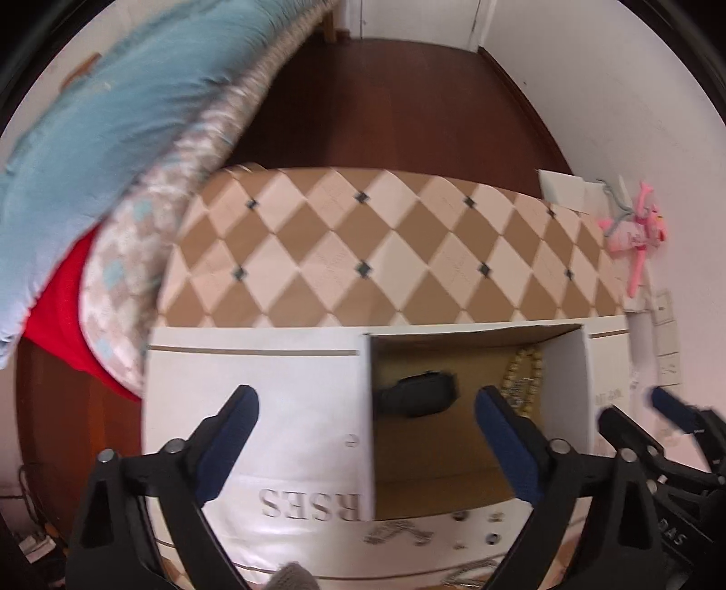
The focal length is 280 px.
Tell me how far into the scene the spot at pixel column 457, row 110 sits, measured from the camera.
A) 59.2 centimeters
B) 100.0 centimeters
B)
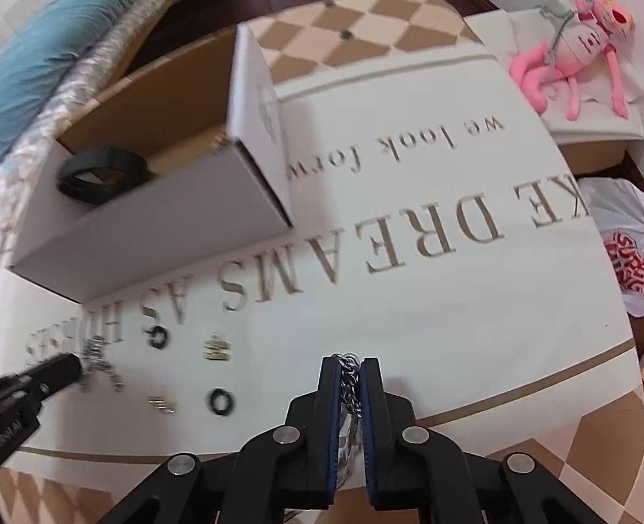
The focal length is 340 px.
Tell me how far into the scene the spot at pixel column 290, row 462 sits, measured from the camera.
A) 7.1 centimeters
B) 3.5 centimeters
A)
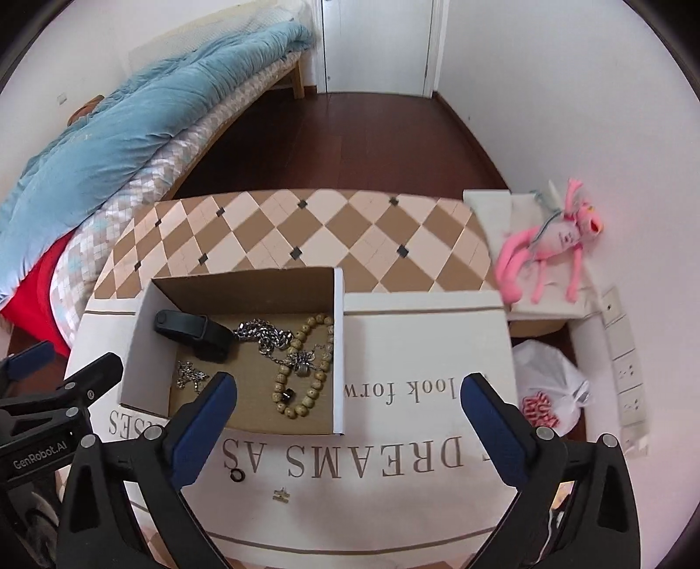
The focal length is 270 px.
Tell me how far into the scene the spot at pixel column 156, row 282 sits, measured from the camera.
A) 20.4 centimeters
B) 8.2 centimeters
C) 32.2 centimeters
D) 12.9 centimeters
A)
